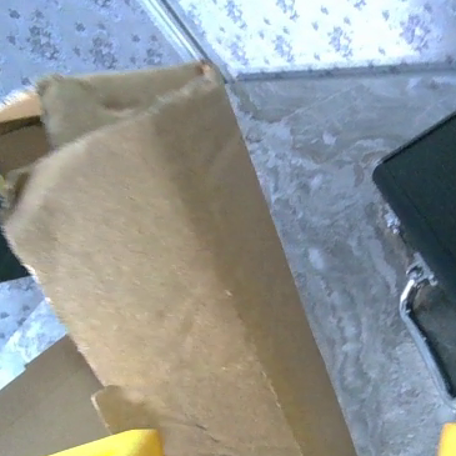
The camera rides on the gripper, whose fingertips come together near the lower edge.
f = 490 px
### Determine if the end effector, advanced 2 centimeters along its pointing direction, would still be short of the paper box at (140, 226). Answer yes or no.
no

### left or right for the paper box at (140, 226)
Left, that's it.

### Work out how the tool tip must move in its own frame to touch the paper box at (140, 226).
It's 2.8 centimeters left, 4.2 centimeters up and 0.9 centimeters forward in the gripper's frame.

